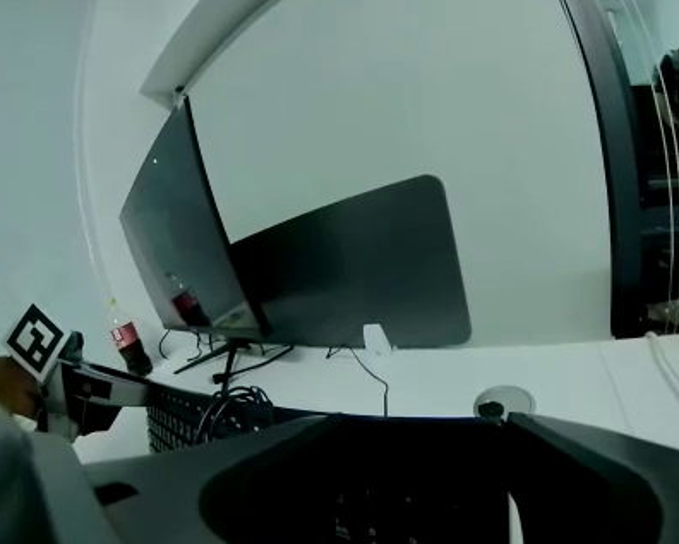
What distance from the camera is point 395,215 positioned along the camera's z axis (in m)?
0.33

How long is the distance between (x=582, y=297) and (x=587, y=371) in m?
0.26

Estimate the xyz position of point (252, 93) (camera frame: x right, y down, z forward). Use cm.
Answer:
(-28.8, -53.2, 73.8)

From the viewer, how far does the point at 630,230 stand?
1.031 ft

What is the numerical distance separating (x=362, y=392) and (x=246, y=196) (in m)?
0.73

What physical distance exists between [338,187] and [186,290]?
40.4 cm

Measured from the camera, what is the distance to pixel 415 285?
0.34m

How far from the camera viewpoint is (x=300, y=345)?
57.1cm

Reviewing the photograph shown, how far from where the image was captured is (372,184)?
0.58 meters

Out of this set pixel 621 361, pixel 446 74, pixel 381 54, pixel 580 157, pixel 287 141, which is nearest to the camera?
pixel 621 361

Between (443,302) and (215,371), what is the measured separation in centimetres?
54.6

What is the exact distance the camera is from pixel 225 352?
0.69 meters

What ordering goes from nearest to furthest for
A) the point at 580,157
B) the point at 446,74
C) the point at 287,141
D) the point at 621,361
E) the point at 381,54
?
the point at 621,361 → the point at 580,157 → the point at 446,74 → the point at 381,54 → the point at 287,141

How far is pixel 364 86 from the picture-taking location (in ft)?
1.73

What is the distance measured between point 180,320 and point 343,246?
1.661ft

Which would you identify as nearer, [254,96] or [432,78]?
[432,78]

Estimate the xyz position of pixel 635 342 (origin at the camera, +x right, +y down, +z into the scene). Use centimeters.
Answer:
(36.3, 8.6, 18.3)

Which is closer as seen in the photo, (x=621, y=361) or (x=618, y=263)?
(x=621, y=361)

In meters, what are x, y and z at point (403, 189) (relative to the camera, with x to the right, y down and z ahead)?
(0.077, -0.105, 0.316)

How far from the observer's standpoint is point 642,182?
11.69 inches

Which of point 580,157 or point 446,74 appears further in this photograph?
point 446,74

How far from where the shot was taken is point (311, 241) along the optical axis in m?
0.43

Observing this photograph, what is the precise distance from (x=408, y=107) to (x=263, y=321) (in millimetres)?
488
